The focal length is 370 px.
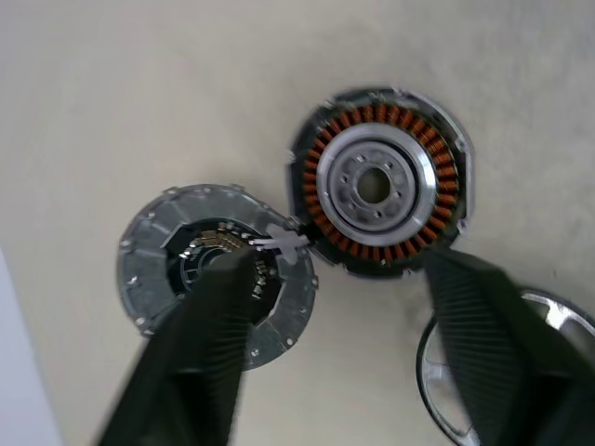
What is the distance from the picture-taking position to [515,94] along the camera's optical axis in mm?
153

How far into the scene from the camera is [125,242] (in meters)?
0.159

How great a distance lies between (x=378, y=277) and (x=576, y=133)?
0.337 ft

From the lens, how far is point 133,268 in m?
0.160

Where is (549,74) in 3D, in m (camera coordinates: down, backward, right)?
(-0.060, -0.145, 0.100)

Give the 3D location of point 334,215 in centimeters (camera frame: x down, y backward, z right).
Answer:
(-0.5, -18.8, 1.8)

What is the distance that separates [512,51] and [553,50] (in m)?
0.014

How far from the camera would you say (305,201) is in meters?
0.195

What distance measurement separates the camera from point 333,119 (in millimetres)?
177

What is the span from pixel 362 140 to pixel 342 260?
0.203 ft

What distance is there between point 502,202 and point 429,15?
0.089 metres

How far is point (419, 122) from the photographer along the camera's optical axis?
0.162 m

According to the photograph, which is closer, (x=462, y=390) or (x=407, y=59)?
(x=462, y=390)

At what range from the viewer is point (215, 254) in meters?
0.170

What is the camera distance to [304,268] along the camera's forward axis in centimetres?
18.1

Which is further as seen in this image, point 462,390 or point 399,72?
point 399,72

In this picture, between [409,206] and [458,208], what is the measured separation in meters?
0.021

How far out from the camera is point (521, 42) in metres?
0.147

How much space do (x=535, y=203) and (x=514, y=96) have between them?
0.155 ft

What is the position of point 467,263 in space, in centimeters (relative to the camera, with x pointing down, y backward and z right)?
(0.9, -8.4, 3.9)

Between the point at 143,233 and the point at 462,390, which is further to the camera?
the point at 143,233
